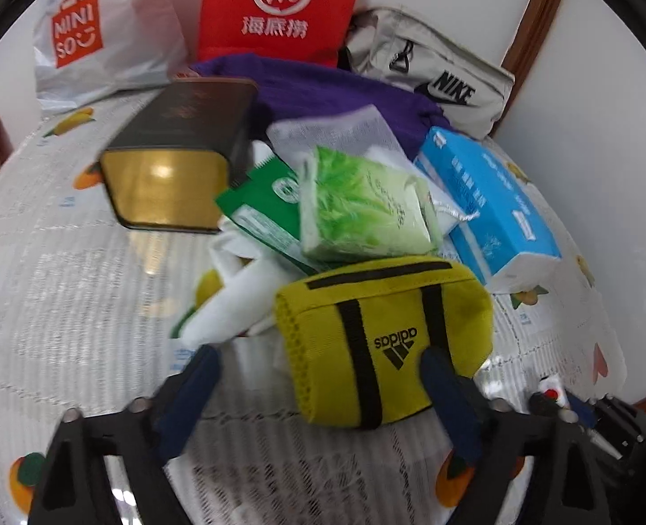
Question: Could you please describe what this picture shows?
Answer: A two-fingered black gripper reaches towards a pile of bags, soft packs, cloth and a dark tin-like box on a table covered with a fruit-and-newsprint-patterned cloth.

Question: How far is the grey Nike bag at (431, 80) from point (408, 460), in inches?
Answer: 19.4

Question: Find the distance between the grey Nike bag at (431, 80) and the camera. I need it in inches.
Answer: 14.1

Question: From the point at (235, 303), how far is the blue tissue pack at (489, 205), in inches?
Answer: 7.1

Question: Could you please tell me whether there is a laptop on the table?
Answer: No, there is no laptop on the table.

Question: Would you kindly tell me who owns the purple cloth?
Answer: I can't tell from the photo.

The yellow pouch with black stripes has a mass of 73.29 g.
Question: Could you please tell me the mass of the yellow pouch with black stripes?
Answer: 73.29 g

